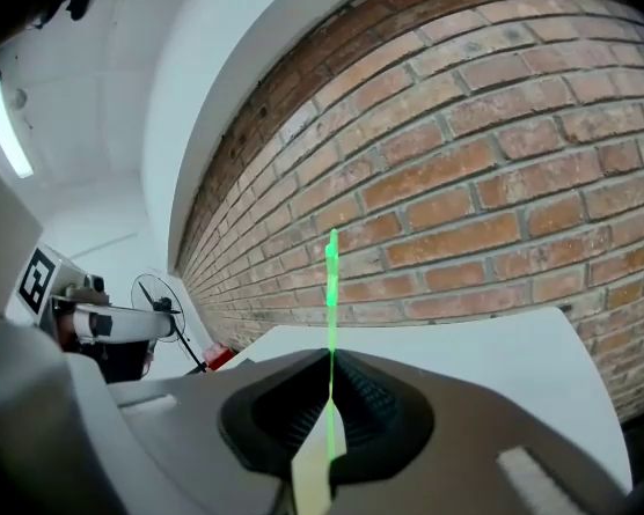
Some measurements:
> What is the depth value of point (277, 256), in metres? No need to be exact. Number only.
0.53
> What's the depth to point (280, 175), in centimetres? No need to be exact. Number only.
42
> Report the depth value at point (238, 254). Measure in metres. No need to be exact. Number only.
0.68
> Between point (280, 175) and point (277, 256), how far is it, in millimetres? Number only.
232
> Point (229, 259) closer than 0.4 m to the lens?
no
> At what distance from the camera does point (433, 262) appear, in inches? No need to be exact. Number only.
11
